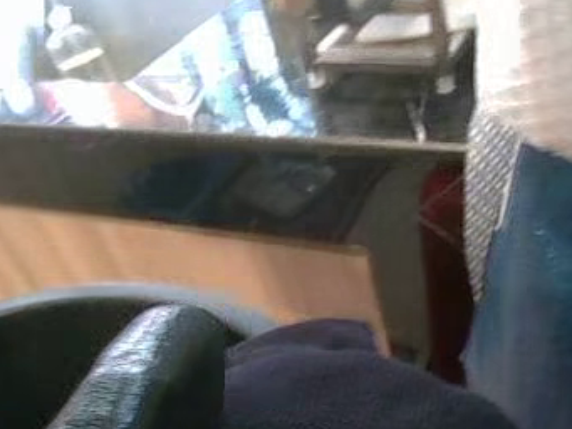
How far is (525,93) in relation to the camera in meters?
0.261

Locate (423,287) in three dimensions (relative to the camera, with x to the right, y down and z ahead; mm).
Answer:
(103, 55, 502)

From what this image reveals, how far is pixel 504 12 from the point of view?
24.7 centimetres

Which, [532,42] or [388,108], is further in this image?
[388,108]

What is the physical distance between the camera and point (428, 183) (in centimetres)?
43.6

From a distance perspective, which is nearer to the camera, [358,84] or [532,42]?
[532,42]

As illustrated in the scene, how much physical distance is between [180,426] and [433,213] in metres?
0.387

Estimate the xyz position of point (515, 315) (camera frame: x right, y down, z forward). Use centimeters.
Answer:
(13.1, 5.8, 37.5)

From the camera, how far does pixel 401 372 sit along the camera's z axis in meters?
0.114

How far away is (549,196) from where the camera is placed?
0.971 ft

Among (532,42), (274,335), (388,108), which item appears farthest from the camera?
(388,108)

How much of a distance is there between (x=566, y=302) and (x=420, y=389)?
24.5 centimetres

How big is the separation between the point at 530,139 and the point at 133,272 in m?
0.509

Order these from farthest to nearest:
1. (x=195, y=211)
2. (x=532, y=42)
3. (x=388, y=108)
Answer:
(x=195, y=211)
(x=388, y=108)
(x=532, y=42)

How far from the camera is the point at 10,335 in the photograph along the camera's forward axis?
0.733 ft

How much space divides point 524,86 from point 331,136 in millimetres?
197

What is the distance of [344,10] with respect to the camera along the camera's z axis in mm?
394

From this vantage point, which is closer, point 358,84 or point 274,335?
point 274,335

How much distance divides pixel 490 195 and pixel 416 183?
89 mm

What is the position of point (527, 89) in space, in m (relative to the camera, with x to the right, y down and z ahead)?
(0.093, -0.048, 0.258)

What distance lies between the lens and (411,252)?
0.485 meters

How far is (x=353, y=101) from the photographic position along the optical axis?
471 mm
